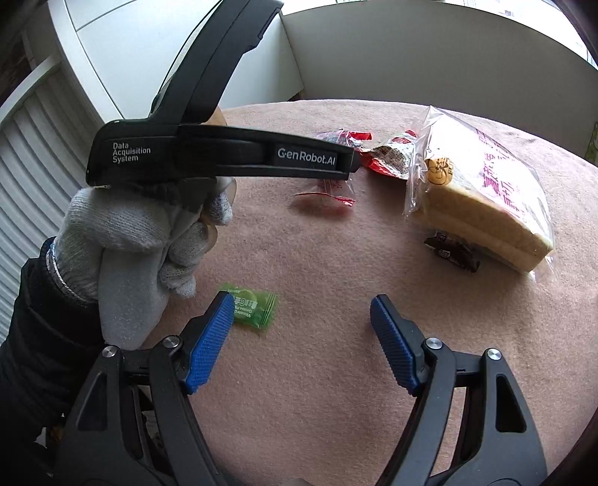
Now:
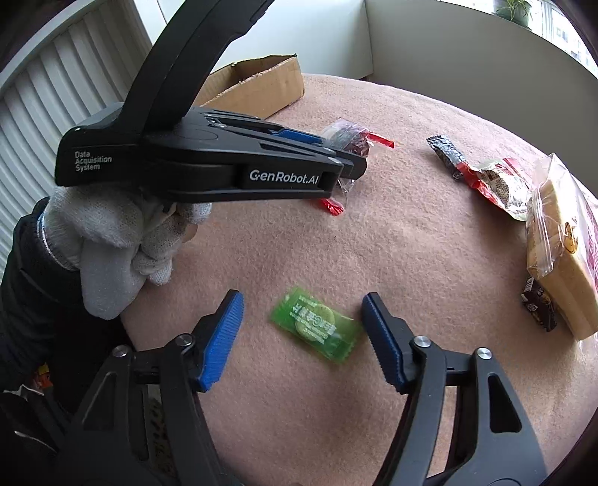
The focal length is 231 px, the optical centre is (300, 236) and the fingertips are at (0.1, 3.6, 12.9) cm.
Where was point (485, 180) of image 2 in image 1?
[379, 156]
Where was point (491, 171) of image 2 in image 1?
[383, 146]
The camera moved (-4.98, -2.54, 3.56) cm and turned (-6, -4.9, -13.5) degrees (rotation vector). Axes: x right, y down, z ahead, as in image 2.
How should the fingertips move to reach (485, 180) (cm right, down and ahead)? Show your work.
In image 1: (379, 156)
Lens distortion: too large to triangulate
Depth ≈ 14.2 cm
Right of the camera ≈ 15.5 cm
Down from the camera ≈ -4.6 cm
Offset = (right, down, depth) - fingertips = (15.5, -4.6, 14.2) - (0.1, 3.6, 12.9) = (15.4, -8.2, 1.3) cm
If I closed now, would that point be between the fingertips? no
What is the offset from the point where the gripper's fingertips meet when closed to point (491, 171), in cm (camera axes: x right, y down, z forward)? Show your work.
In image 1: (383, 146)
Lens distortion: too large to triangulate
Depth ≈ 13.9 cm
Right of the camera ≈ 16.2 cm
Down from the camera ≈ -5.5 cm
Offset = (right, down, depth) - fingertips = (16.2, -5.5, 13.9) - (0.1, 3.6, 12.9) = (16.1, -9.1, 1.0) cm
If I closed now, would that point be between the fingertips? no
